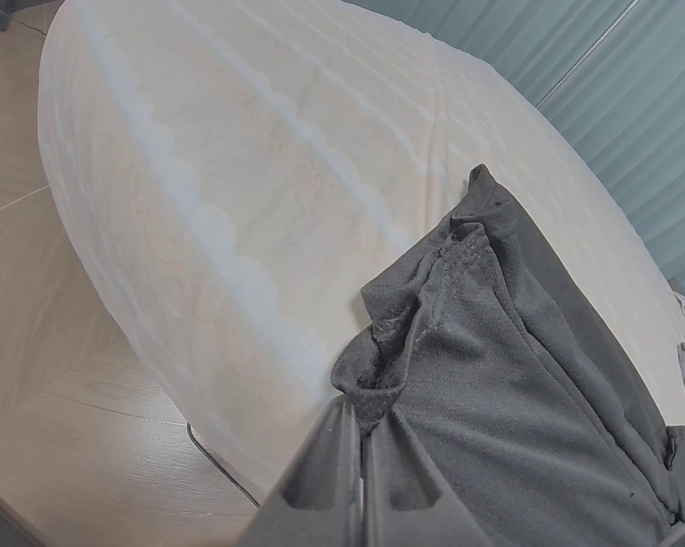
Input: Please tell me the depth of point (x=207, y=84) as seen from the camera.
[A] 24.2 centimetres [B] 13.6 centimetres
Output: [B]
Input: How far off is point (x=354, y=303) from point (x=272, y=20)?
[A] 95.9 centimetres [B] 170.7 centimetres [C] 53.9 centimetres [D] 30.3 centimetres
Output: [D]
Input: Depth to point (x=228, y=382), please.
[A] 7.6 centimetres [B] 5.4 centimetres [C] 10.7 centimetres
Output: [C]
Input: How much distance separates the camera from point (x=179, y=310)?
[A] 5.1 centimetres [B] 10.9 centimetres
Output: [B]
Input: Is point (x=272, y=20) out past 10 centimetres from the camera?
[A] No [B] Yes
Output: [B]
